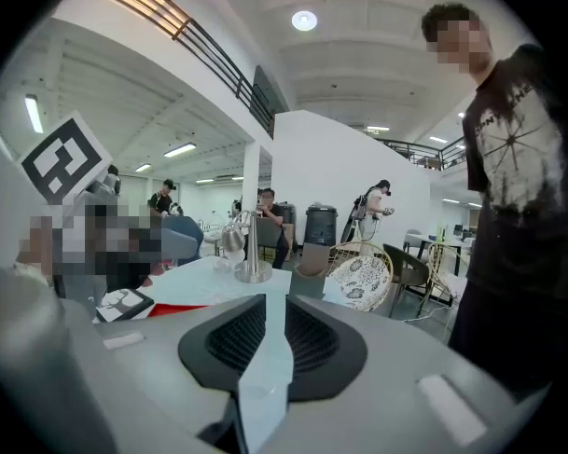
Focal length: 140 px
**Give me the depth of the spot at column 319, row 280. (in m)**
about 0.331 m

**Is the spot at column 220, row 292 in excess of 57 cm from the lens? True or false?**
false

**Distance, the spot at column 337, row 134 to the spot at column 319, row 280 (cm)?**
about 357.3 cm

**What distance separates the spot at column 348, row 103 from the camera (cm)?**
about 441.1 cm

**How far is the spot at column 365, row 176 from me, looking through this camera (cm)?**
about 276.3 cm

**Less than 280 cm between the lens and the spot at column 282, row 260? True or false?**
true

